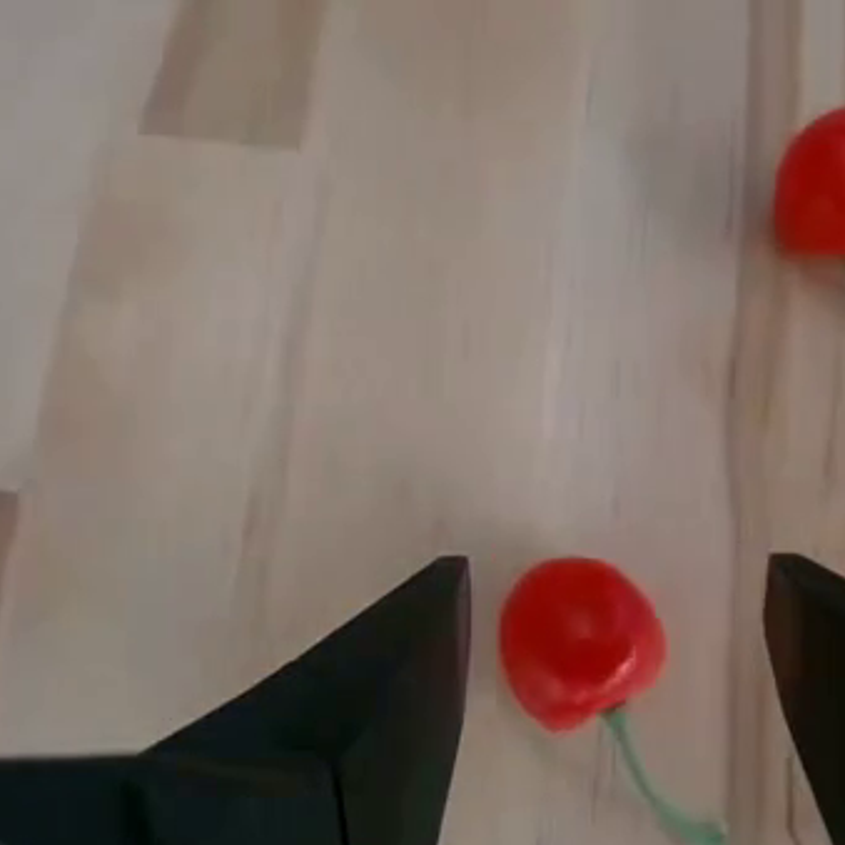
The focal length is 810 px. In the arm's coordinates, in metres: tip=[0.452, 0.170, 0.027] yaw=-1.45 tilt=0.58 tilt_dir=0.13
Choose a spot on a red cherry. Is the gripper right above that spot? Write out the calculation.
Red cherry: at (577, 639)
Going straight down, the gripper lands at: (617, 593)
Gap right in the picture ≈ -0.006 m
Gap up in the picture ≈ -0.006 m
Picture right, in the arm's axes = (cos(yaw), sin(yaw)) = (cos(-1.45), sin(-1.45)) = (0.121, -0.993)
Picture up, in the arm's axes = (-sin(yaw), cos(yaw)) = (0.993, 0.121)
Move = gap right × picture right + gap up × picture up = -0.006 × (0.121, -0.993) + (-0.006) × (0.993, 0.121) = (-0.007, 0.005) m
New position = tip + move = (0.452, 0.170) + (-0.007, 0.005) = (0.445, 0.175) m
Length of the move = √((-0.007)² + 0.005²) = 0.009 m
Lined up (within 0.02 m)? 0.009 < 0.02, so yes
